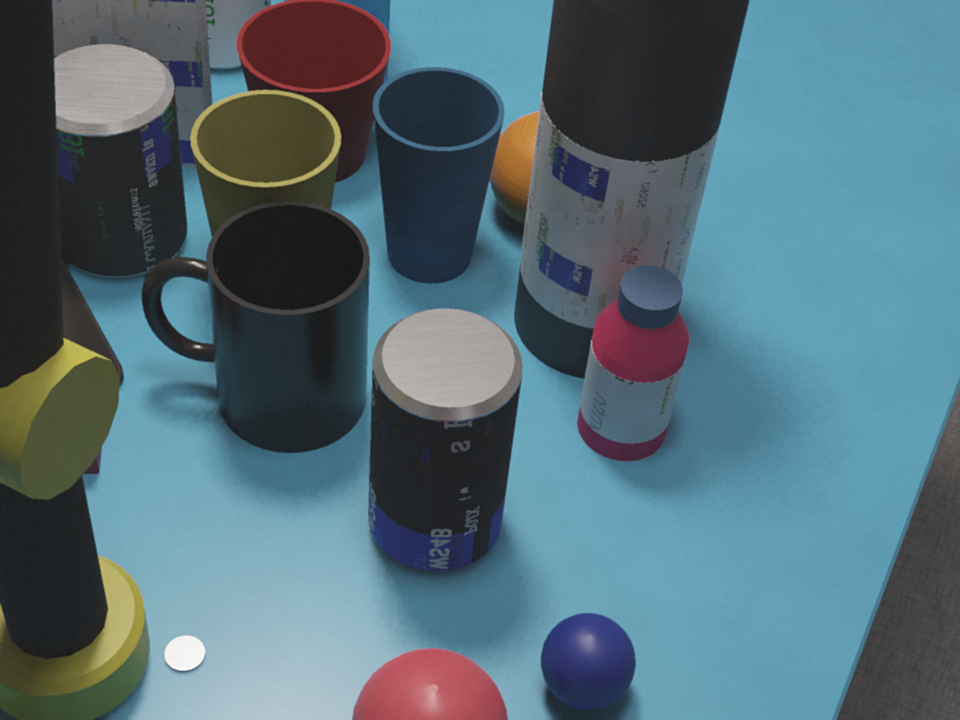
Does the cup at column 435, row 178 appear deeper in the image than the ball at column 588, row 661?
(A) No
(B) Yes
B
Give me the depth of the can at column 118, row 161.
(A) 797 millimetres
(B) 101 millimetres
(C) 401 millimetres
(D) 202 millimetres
A
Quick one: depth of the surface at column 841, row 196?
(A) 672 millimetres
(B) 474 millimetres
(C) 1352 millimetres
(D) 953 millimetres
D
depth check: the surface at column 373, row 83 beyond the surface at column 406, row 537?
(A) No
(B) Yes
B
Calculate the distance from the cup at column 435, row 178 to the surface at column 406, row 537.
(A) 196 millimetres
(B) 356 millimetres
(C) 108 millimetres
A
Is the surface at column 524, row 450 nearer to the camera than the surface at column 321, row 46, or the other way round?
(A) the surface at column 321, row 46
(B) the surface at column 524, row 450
B
